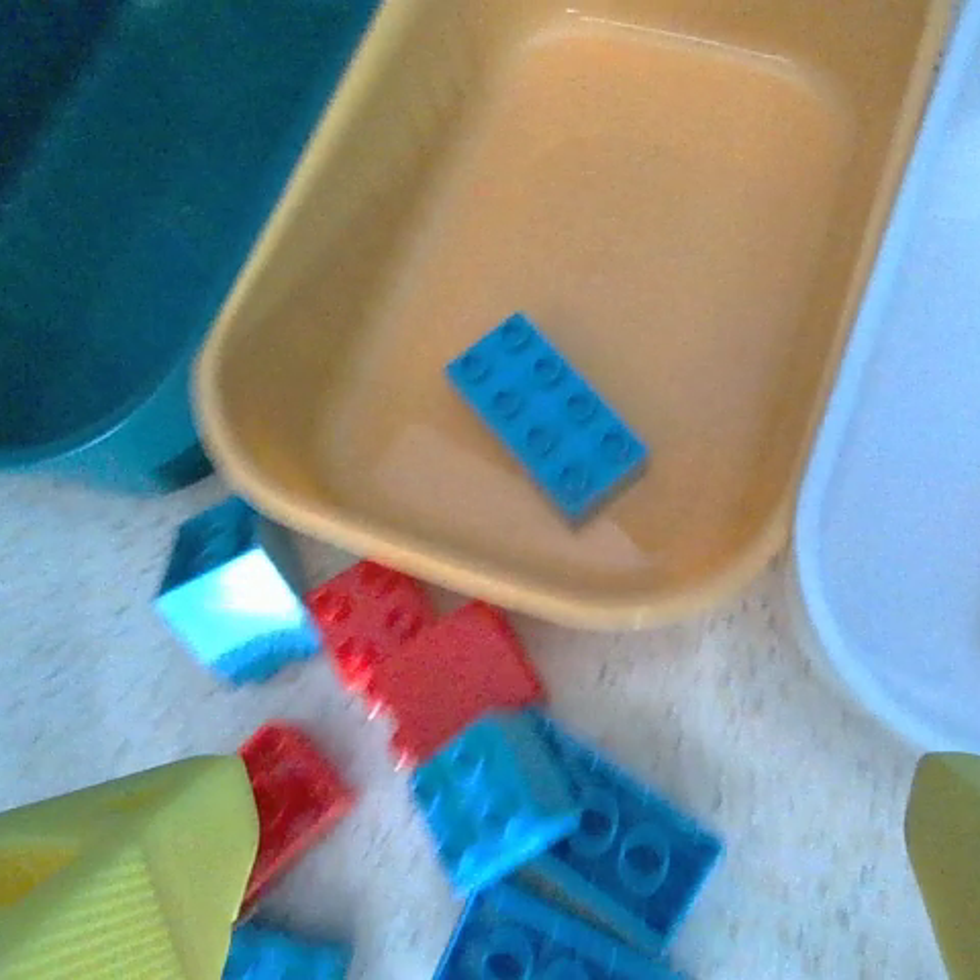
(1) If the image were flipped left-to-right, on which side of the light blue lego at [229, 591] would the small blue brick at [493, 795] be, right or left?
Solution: left
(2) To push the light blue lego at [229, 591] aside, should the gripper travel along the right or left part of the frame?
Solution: left
